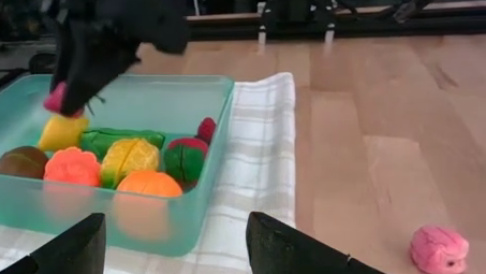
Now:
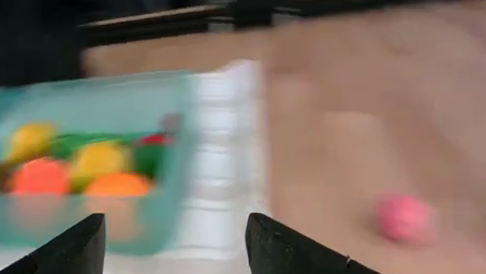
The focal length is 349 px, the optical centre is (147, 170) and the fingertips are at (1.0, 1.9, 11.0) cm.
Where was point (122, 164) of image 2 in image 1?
[155, 163]
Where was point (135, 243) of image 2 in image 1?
[160, 244]
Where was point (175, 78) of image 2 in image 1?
[217, 83]
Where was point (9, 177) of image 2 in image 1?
[39, 164]
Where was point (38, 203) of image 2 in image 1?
[66, 193]
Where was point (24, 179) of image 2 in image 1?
[54, 168]
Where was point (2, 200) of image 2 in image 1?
[30, 186]
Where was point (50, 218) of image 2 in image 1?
[77, 209]
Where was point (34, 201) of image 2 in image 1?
[63, 191]
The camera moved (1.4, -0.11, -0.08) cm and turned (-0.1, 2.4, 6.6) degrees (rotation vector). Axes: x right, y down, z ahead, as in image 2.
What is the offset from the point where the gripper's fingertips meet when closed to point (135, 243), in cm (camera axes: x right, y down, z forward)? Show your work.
In image 1: (160, 244)
Lens distortion: small
Without the rotation = (160, 244) rotated by (0.1, -2.4, -6.6) degrees = (154, 242)
Disparity in x = 154 - 135 = 19 px
Pixels from centre = 154 - 147 = 7 px
Depth = (focal length * move right - pixels from centre * move ahead) / disparity = (349 * 1.4 - 7 * (-0.08)) / 19 = (488.6 - (-0.56)) / 19 = 489.16 / 19 = 25.7 cm
Right of the camera = (x - centre x) * depth / focal length = (135 - 147) * 25.7 / 349 = -0.9 cm
Down from the camera = (y - centre y) * depth / focal length = (243 - 170) * 25.7 / 349 = 5.4 cm
Offset = (right, down, depth) - fingertips = (-0.9, 5.4, 25.7) - (1.0, 1.9, 11.0) = (-1.9, 3.5, 14.7) cm
If I closed now, would that point be between the fingertips? no
